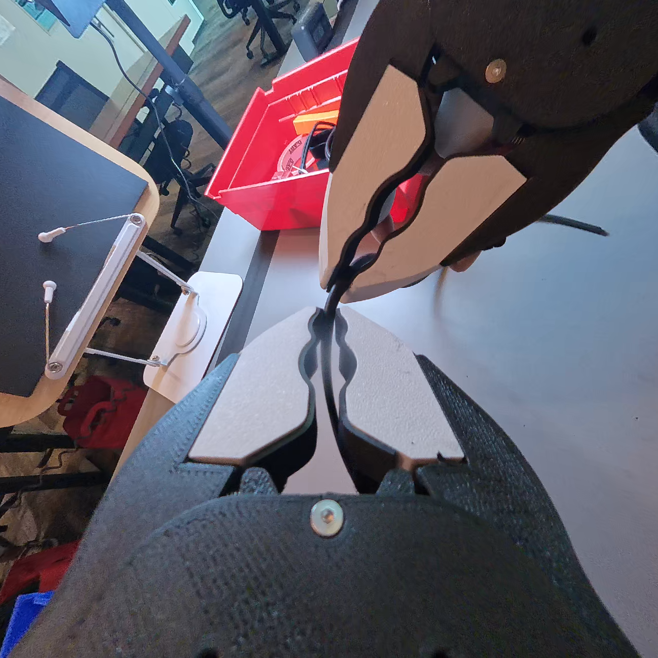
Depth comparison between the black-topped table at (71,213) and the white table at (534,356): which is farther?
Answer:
the black-topped table
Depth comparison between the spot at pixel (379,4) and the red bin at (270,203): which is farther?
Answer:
the red bin at (270,203)
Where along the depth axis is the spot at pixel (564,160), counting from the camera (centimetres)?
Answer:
9.4 centimetres
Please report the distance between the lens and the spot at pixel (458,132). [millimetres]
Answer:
115 millimetres
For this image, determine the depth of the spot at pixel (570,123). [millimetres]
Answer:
87 millimetres
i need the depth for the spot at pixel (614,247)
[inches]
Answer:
8.9 inches
